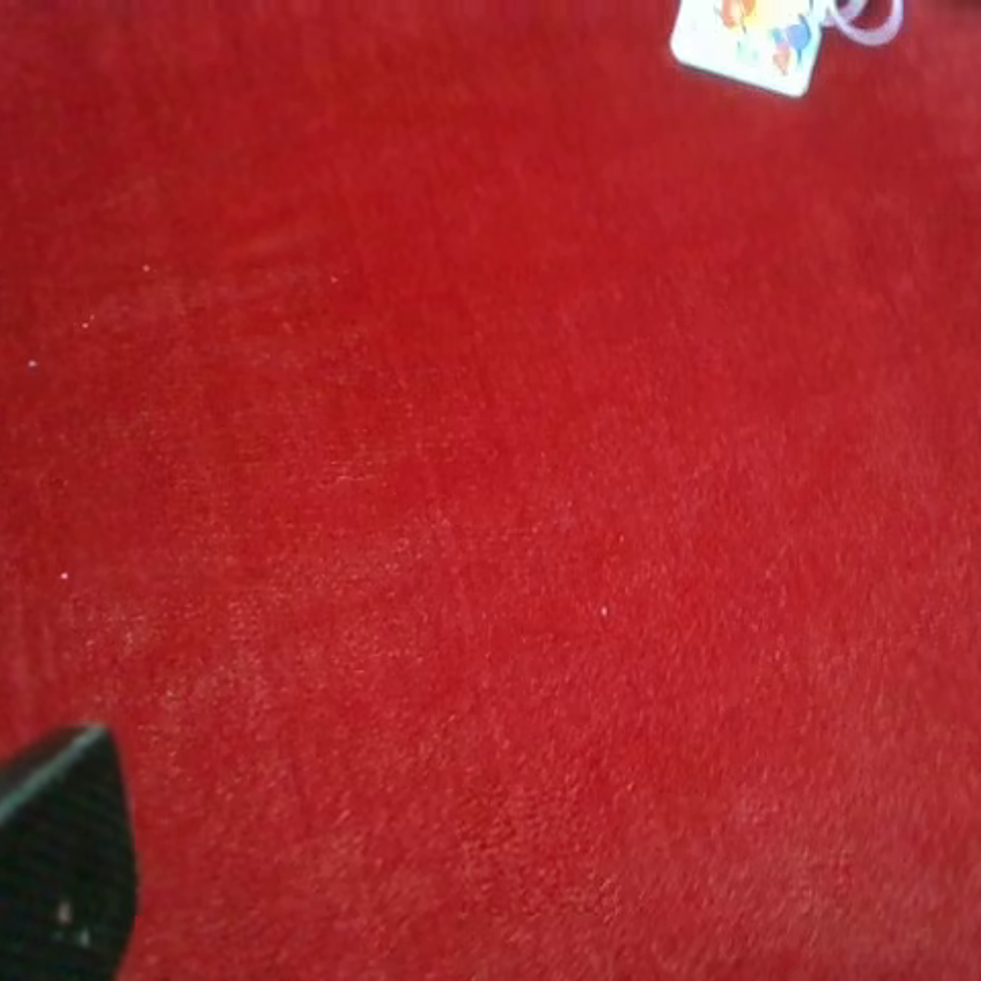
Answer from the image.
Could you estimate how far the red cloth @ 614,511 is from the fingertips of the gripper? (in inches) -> It measures 10.4 inches.
